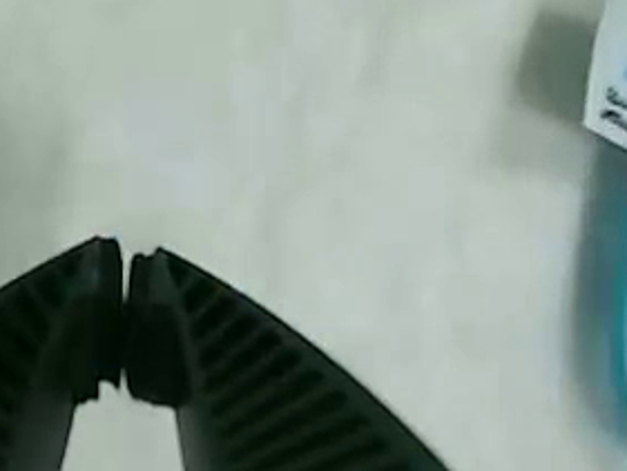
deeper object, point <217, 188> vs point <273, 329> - Point <217, 188>.
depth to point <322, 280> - 177mm.
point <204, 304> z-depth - 121mm.
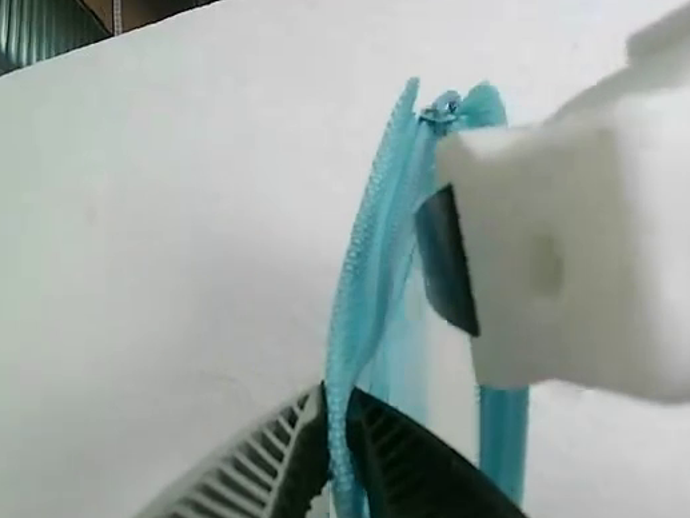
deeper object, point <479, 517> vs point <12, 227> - Point <12, 227>.
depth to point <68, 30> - 1170mm.
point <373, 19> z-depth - 477mm.
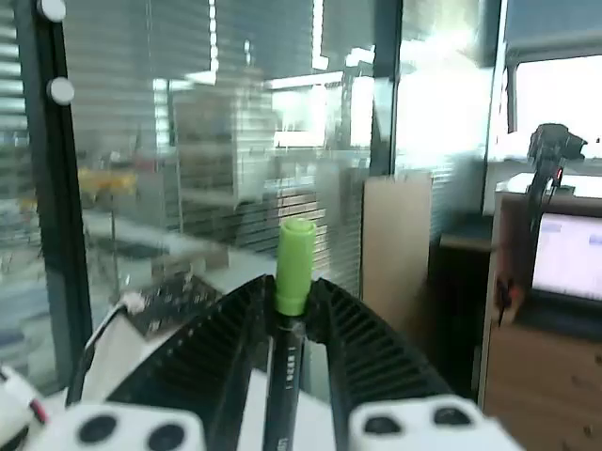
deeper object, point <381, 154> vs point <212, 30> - Point <381, 154>.
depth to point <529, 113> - 2267mm.
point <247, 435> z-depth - 569mm.
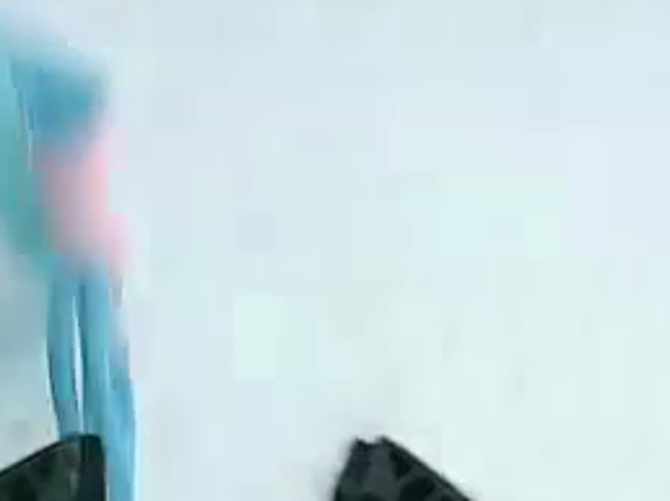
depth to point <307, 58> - 410mm.
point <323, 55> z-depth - 412mm.
